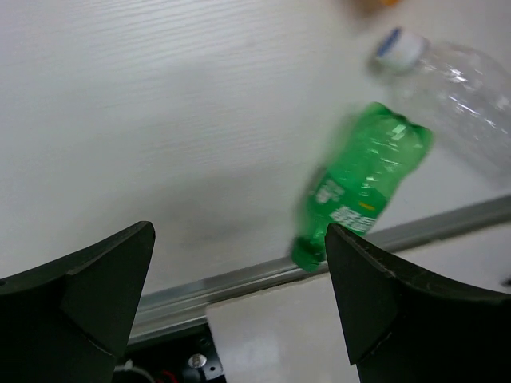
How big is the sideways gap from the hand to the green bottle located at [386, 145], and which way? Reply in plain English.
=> The left-right offset of the green bottle with respect to the end effector is 0.11 m to the right.
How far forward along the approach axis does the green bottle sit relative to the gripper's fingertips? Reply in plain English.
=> The along-axis distance from the fingertips to the green bottle works out to 0.10 m.
